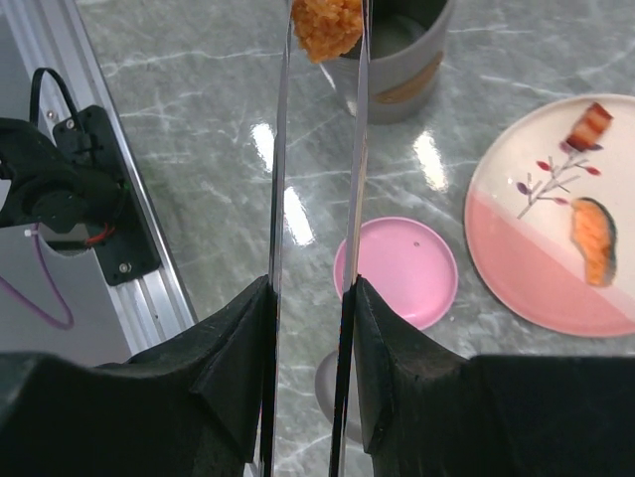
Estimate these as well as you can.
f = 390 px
In three-dimensional space, how far apart are the spot at (385, 65) and the spot at (330, 27)? -> As the crow flies, the spot at (385, 65) to the spot at (330, 27) is 0.070 metres.
In three-dimensional space, how far apart are the spot at (212, 435) and the spot at (472, 289)? -> As the crow flies, the spot at (212, 435) to the spot at (472, 289) is 0.340 metres.
In three-dimensional space, how far apart are the spot at (588, 305) and the spot at (117, 226)? -> As the crow flies, the spot at (588, 305) to the spot at (117, 226) is 0.481 metres.
Which is closer to the camera if you compare the spot at (117, 226) and the spot at (588, 305)? -> Looking at the spot at (117, 226) and the spot at (588, 305), the camera sits closer to the spot at (588, 305).
camera to the spot at (385, 65) distance pls -> The range from the camera to the spot at (385, 65) is 0.234 metres.
What's the distance from my viewpoint to the spot at (330, 27)? -> The estimated depth of the spot at (330, 27) from the camera is 0.175 metres.
